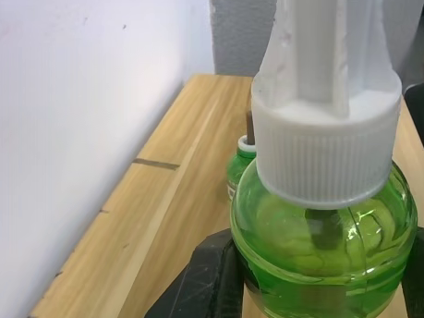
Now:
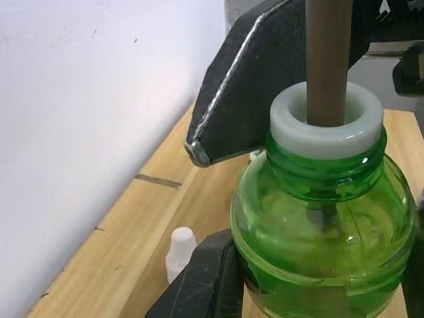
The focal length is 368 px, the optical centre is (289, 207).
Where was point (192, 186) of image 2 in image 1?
[190, 167]
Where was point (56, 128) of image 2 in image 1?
[57, 116]
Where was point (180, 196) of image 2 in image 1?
[179, 177]
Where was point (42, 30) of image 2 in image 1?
[36, 19]
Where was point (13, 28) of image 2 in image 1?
[10, 18]
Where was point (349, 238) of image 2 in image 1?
moved
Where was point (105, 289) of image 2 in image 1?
[115, 266]
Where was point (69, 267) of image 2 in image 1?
[79, 248]
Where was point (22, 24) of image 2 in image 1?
[18, 14]
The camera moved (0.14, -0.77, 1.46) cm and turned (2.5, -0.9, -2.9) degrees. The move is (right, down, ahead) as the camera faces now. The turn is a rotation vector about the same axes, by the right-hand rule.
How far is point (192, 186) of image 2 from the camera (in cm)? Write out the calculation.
Match in image 1: (190, 167)
Lens distortion: small
Without the rotation = (190, 167) rotated by (-2.5, 0.9, 2.9) degrees = (198, 179)
Disparity in y = 179 - 186 = -7 px, too small to triangulate
Depth by eye ≈ 32.7 cm
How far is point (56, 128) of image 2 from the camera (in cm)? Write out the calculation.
Match in image 1: (57, 116)
Lens distortion: small
Without the rotation = (57, 116) rotated by (-2.5, 0.9, 2.9) degrees = (72, 122)
Disparity in x = 72 - 56 = 16 px
Pixels from centre = 72 - 289 = -217 px
Depth = (focal length · move right - pixels from centre · move ahead) / disparity = (368 · 0.14 - (-217) · 1.46) / 16 = (51.52 - (-316.82)) / 16 = 368.34 / 16 = 23.0 cm
